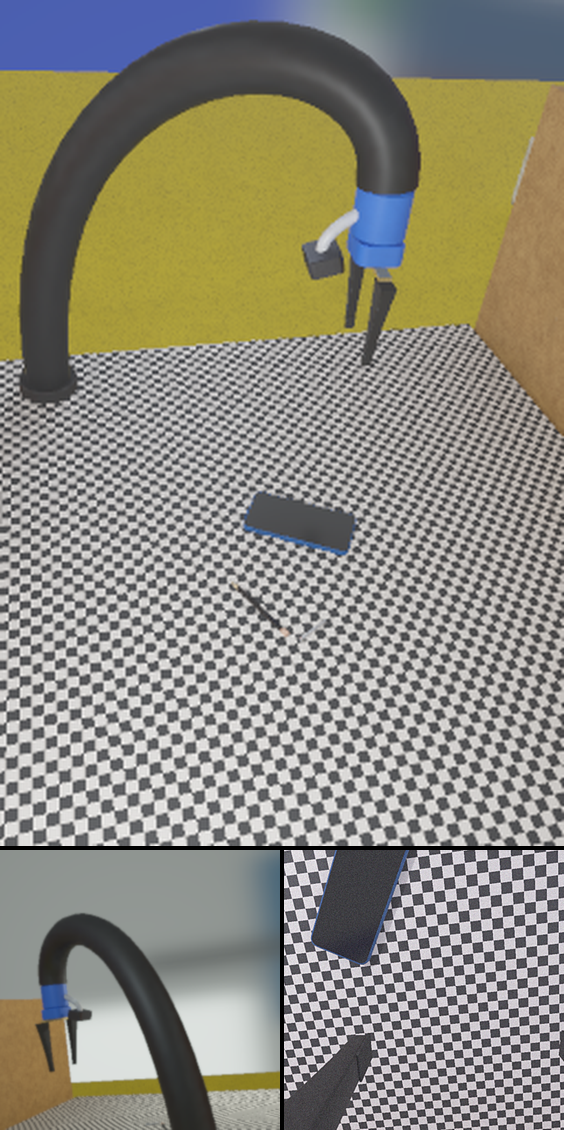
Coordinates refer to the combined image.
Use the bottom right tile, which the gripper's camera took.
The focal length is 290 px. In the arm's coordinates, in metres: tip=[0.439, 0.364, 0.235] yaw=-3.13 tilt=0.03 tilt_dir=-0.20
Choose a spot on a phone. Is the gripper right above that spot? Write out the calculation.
Phone: at (356, 901)
Going straight down, the gripper lands at: (455, 956)
Error right in the image ≈ -0.108 m
Error up in the image ≈ 0.064 m
Image right, in the arm's axes = (cos(yaw), sin(yaw)) = (cos(-3.13), sin(-3.13)) = (-1.000, -0.012)
Image up, in the arm's axes = (-sin(yaw), cos(yaw)) = (0.012, -1.000)
Move = error right × image right + error up × image up = -0.108 × (-1.000, -0.012) + 0.064 × (0.012, -1.000) = (0.109, -0.063) m
Target = tip + move = (0.439, 0.364) + (0.109, -0.063) = (0.548, 0.301) m
Length of the move = √(0.109² + (-0.063)²) = 0.126 m
Lined up (within 0.02 m)? 0.126 ≥ 0.02, so no
